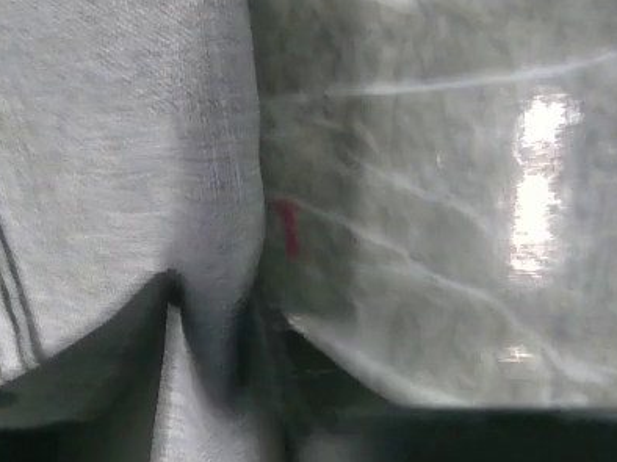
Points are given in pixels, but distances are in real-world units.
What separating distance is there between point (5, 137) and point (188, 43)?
52 mm

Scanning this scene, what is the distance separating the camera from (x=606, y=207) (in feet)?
0.448

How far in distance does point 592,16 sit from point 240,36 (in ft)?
0.228

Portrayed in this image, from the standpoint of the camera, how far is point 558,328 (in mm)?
147

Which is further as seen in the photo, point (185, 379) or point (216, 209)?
point (185, 379)

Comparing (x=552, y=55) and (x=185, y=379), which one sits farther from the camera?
(x=185, y=379)

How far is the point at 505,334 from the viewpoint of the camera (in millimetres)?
149

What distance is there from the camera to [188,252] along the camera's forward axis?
145 mm

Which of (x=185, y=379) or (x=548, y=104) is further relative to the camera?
(x=185, y=379)

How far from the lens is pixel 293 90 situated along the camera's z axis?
13.5 cm

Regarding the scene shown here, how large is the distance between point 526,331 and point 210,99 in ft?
0.293

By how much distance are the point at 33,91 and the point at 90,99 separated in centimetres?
1.4

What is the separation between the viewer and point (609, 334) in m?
0.146

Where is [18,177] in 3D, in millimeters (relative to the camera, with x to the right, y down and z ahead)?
(-72, -13, 144)

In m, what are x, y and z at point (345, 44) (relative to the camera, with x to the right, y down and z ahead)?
(0.008, -0.040, 0.131)

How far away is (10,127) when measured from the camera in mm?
140

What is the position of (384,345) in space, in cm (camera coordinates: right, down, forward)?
(1.8, 2.8, 15.3)

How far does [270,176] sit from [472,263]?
5.0 cm

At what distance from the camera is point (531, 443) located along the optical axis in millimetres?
34

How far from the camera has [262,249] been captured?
149 millimetres

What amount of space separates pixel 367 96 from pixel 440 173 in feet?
0.076
